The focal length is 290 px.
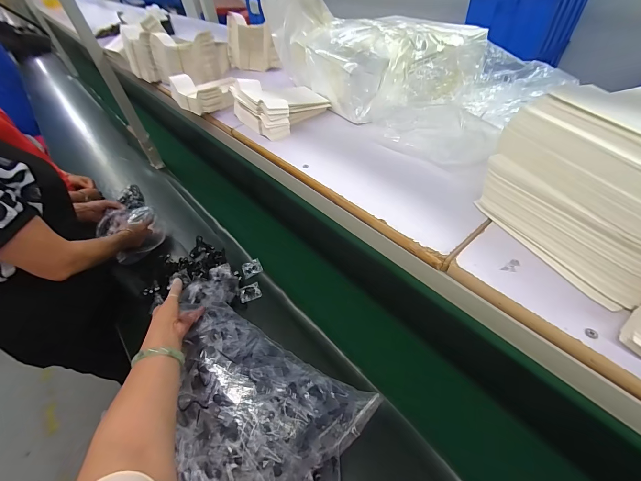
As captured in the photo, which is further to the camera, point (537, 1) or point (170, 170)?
point (537, 1)

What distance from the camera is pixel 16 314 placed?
63.8 cm

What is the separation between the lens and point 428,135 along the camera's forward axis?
359 mm

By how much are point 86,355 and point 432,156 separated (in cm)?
98.1

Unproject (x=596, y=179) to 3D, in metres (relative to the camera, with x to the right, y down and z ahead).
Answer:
(0.208, -0.046, 0.219)

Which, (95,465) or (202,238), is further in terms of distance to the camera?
(202,238)

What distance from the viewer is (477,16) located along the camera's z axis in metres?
1.639

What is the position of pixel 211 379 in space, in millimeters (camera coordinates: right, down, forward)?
(-187, 237, 492)

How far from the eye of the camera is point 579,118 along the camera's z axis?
23.8 cm

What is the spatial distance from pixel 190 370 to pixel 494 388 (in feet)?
2.166

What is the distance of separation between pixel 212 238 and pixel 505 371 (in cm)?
86.8

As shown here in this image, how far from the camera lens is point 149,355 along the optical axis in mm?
408

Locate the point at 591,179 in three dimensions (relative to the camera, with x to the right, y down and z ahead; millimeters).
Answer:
(207, -46, 222)

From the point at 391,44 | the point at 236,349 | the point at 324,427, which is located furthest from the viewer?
the point at 236,349

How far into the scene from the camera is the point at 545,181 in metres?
0.250

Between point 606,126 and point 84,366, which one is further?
point 84,366

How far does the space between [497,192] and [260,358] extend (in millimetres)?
455

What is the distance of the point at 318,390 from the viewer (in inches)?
19.62

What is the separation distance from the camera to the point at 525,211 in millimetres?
269

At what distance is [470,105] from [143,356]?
57.7 cm

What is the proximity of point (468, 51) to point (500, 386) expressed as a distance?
68.1cm

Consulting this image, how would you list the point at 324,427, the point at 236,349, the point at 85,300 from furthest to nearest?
1. the point at 85,300
2. the point at 236,349
3. the point at 324,427

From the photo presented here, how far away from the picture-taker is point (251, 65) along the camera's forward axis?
678mm
